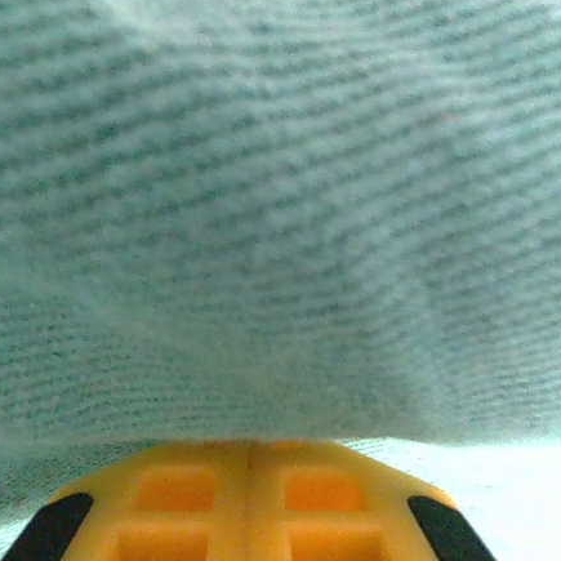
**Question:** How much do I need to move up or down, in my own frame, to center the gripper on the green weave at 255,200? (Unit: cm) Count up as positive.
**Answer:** 5.5

